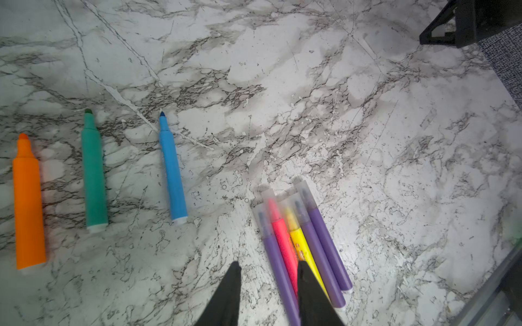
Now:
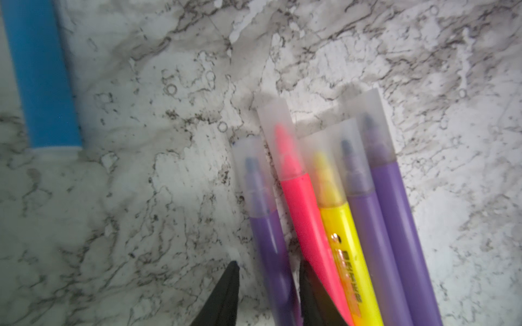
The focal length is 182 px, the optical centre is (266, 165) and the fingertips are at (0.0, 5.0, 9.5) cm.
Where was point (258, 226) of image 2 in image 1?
[267, 242]
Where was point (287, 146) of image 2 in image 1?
[273, 207]
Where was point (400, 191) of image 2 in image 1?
[321, 220]
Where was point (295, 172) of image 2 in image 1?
[276, 218]
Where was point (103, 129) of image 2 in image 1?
[194, 207]
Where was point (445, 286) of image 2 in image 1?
[357, 263]
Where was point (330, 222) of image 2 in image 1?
[294, 237]
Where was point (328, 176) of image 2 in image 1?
[291, 217]
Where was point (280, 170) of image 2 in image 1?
[271, 218]
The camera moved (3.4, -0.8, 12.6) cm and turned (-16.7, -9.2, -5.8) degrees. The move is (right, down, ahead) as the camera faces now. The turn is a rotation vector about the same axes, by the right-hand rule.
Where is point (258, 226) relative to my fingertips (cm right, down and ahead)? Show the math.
In image 1: (267, 242)
Lens distortion: small, but non-square pixels can throw off triangulation
Depth by eye: about 9.1 cm
Right of the camera: about -0.4 cm
Down from the camera: about 2.8 cm
From the fingertips = (right, down, depth) - fingertips = (-0.4, 2.8, 9.1) - (0.0, 5.0, 9.5) = (-0.4, -2.2, -0.4) cm
Between the fingers? no
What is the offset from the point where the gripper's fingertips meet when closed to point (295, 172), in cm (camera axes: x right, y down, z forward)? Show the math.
In image 1: (276, 218)
Lens distortion: small
Corrected for the turn = (276, 218) rotated by (16.7, 9.2, 5.8) degrees = (302, 166)
Parallax in x = 302 - 295 = 7 px, too small to triangulate
Depth by eye: about 9.0 cm
Right of the camera = (x - centre x) * depth / focal length = (295 - 266) * 9.0 / 182 = 1.4 cm
Down from the camera = (y - centre y) * depth / focal length = (172 - 165) * 9.0 / 182 = 0.3 cm
From the fingertips = (right, down, depth) - fingertips = (1.4, 0.3, 9.0) - (0.0, 5.0, 9.5) = (1.4, -4.7, -0.5) cm
Between the fingers? no
